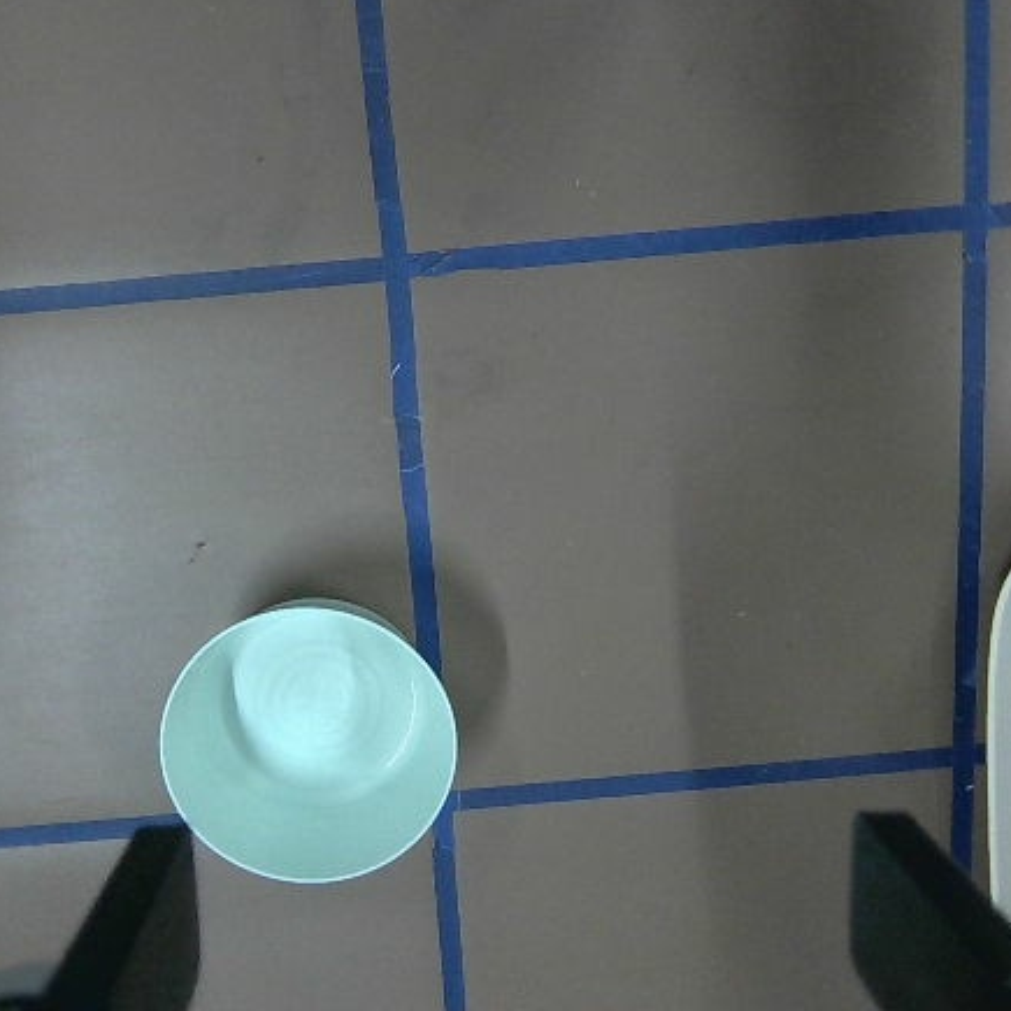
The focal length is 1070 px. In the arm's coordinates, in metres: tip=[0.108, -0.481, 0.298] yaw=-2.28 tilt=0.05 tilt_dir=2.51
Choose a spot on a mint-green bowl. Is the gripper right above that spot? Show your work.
Mint-green bowl: pixel (305, 733)
Spot straight below the gripper: (465, 490)
Error right in the picture ≈ -0.072 m
Error up in the picture ≈ -0.109 m
Picture right, in the arm's axes = (cos(yaw), sin(yaw)) = (cos(-2.28), sin(-2.28)) = (-0.651, -0.759)
Picture up, in the arm's axes = (-sin(yaw), cos(yaw)) = (0.759, -0.651)
Move = error right · picture right + error up · picture up = -0.072 · (-0.651, -0.759) + (-0.109) · (0.759, -0.651) = (-0.036, 0.126) m
Goal = tip + move = (0.108, -0.481) + (-0.036, 0.126) = (0.072, -0.355) m
Length of the move = √((-0.036)² + 0.126²) = 0.131 m
Lined up (within 0.02 m)? 0.131 ≥ 0.02, so no
